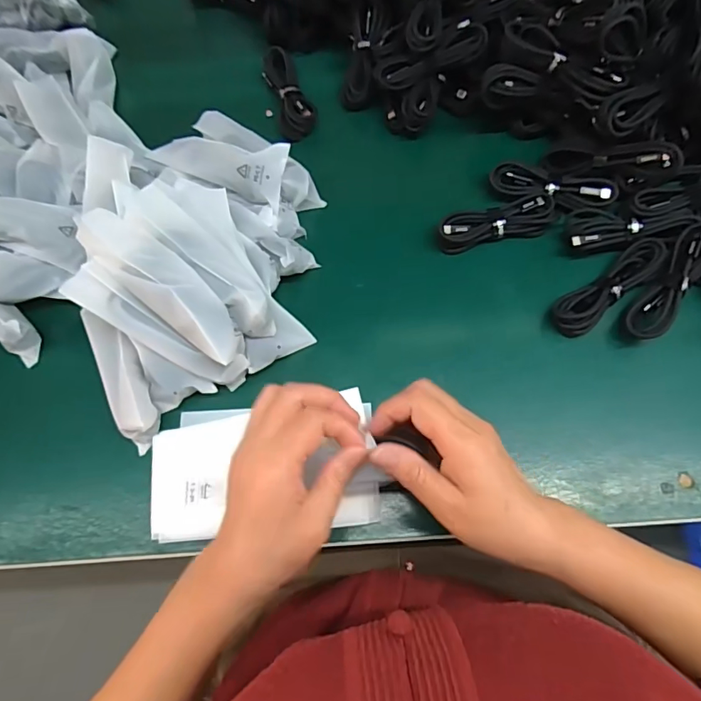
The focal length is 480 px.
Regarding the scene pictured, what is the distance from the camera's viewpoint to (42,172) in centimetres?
43.2

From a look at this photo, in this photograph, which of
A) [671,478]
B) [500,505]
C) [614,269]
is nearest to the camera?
[500,505]

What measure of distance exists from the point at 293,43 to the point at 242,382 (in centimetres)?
39.4

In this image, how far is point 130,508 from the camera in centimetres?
37.3

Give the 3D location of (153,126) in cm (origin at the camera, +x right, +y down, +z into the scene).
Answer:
(-21.6, -24.5, 52.0)

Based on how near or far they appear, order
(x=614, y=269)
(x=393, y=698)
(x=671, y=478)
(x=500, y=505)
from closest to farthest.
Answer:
(x=393, y=698) → (x=500, y=505) → (x=671, y=478) → (x=614, y=269)

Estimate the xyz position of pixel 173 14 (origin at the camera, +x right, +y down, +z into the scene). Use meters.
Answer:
(-0.216, -0.409, 0.580)

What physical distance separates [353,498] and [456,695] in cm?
16.6

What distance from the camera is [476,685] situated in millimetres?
207

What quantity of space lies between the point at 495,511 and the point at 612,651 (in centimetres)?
8.4

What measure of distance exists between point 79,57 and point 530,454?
1.979ft

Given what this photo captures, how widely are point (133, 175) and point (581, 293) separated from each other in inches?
16.80

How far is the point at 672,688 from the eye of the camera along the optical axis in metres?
0.20

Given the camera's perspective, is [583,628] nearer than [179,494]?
Yes

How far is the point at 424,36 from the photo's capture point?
45.1 centimetres

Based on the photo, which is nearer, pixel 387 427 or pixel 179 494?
pixel 387 427

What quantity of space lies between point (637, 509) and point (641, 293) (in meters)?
0.18

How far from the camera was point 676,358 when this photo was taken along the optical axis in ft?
1.34

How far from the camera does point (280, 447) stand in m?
0.28

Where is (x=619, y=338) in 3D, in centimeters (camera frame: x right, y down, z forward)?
(23.6, -1.1, 41.7)

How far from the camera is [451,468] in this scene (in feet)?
0.94

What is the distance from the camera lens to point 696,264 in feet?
1.28

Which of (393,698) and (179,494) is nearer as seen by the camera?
(393,698)
